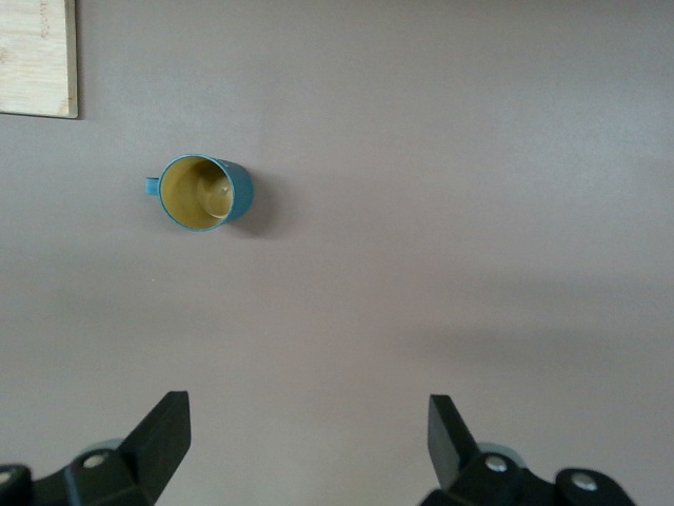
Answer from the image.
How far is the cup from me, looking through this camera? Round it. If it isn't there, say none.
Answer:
52 cm.
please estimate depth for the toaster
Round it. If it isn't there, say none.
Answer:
none
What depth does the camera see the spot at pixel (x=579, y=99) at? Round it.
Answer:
48 cm.
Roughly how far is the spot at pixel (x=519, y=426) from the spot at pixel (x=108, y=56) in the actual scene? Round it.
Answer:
72 cm.
